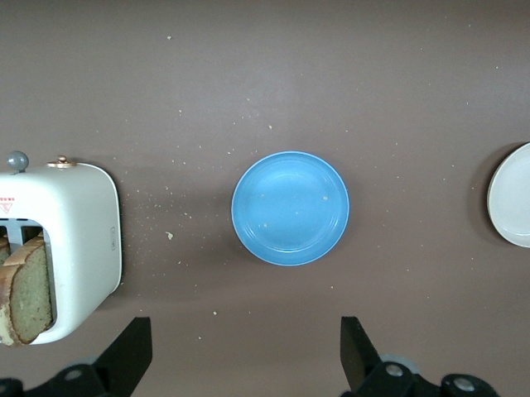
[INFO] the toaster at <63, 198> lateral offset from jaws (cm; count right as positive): -24.1
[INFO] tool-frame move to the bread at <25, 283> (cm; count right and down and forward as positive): -26.0, 4.5, 18.6
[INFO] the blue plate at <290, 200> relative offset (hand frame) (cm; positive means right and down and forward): 4.8, -3.0, 39.4
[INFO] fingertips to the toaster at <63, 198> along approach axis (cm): 23.1
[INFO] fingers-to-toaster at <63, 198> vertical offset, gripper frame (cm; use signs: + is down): -4.6
